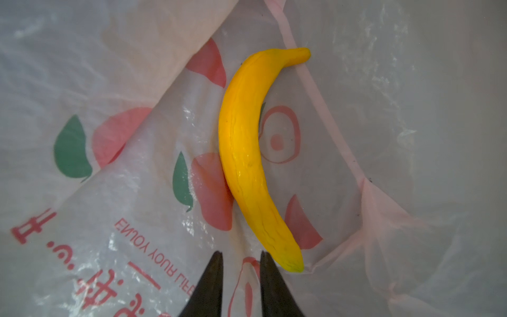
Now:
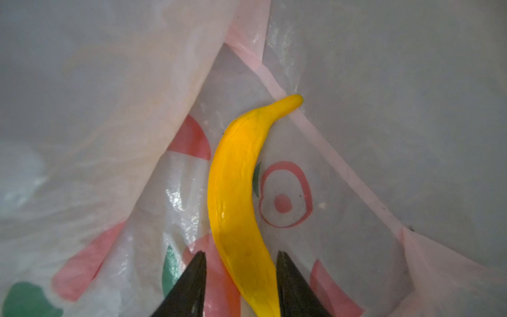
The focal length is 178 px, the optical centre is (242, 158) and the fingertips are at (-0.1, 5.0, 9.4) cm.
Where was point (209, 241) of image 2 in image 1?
[213, 158]
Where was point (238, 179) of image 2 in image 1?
[250, 105]
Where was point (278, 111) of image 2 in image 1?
[289, 57]
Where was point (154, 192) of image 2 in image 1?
[172, 102]
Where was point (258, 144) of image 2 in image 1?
[270, 82]
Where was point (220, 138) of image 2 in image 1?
[238, 67]
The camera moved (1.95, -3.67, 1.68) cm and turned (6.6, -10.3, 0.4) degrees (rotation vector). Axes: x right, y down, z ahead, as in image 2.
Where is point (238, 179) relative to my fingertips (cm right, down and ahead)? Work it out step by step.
Same point in image 1: (250, 105)
Lens distortion: small, but non-square pixels can throw off triangulation
Depth ≈ 12.2 cm
Right of the camera = (x - centre x) · depth / focal length = (238 - 242) · 12.2 / 178 = -0.3 cm
Down from the camera = (y - centre y) · depth / focal length = (179 - 158) · 12.2 / 178 = 1.4 cm
From the fingertips = (right, down, depth) - fingertips = (-0.3, 1.4, 12.2) - (-0.1, 5.0, 9.4) = (-0.2, -3.6, 2.8) cm
If I closed now, would that point be between the fingertips? no
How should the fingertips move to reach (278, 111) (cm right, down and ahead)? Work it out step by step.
Same point in image 1: (289, 57)
Lens distortion: small, but non-square pixels can throw off triangulation
Depth ≈ 13.6 cm
Right of the camera ≈ 2.7 cm
Down from the camera ≈ -3.4 cm
From the fingertips = (right, down, depth) - fingertips = (2.7, -3.4, 13.6) - (-0.1, 5.0, 9.4) = (2.8, -8.4, 4.2) cm
If I closed now, would that point be between the fingertips? no
